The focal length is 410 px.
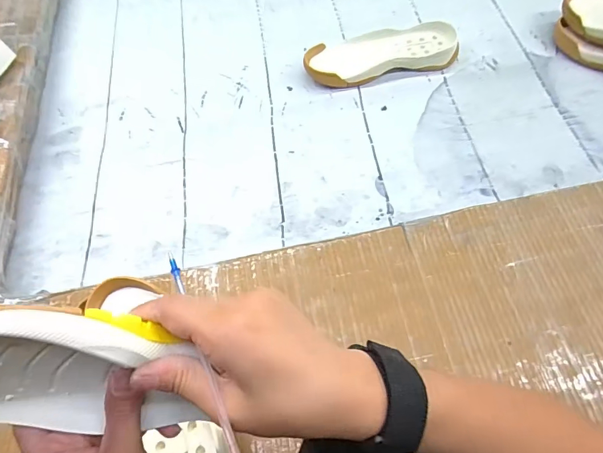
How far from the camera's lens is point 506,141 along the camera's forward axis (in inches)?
21.69

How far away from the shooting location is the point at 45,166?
0.603 metres

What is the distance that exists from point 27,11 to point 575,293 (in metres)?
0.905

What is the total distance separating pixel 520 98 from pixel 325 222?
0.345 meters

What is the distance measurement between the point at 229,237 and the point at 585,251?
0.401 m

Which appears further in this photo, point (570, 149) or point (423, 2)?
point (423, 2)

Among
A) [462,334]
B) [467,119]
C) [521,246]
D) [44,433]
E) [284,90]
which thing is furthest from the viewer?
[284,90]

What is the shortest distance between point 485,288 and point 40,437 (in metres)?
0.389

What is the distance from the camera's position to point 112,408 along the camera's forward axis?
0.229m

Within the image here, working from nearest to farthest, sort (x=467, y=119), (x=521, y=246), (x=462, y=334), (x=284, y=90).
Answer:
(x=462, y=334) → (x=521, y=246) → (x=467, y=119) → (x=284, y=90)

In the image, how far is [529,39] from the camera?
64.7 centimetres

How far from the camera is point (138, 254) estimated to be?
1.686ft

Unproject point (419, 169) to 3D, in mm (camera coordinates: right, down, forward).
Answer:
(156, -75, 539)

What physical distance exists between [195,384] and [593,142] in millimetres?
589

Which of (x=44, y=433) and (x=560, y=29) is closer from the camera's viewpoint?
(x=44, y=433)

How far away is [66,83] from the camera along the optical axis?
2.262 feet

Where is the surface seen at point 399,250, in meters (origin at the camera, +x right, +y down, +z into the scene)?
(0.107, 0.026, 0.447)

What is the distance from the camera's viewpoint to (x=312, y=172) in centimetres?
55.0

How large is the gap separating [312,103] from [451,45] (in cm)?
22.9

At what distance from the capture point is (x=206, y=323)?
194 millimetres

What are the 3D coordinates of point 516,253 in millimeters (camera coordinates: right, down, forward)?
(229, 29, 436)

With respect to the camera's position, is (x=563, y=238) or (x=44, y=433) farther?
(x=563, y=238)

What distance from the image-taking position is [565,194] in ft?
1.512
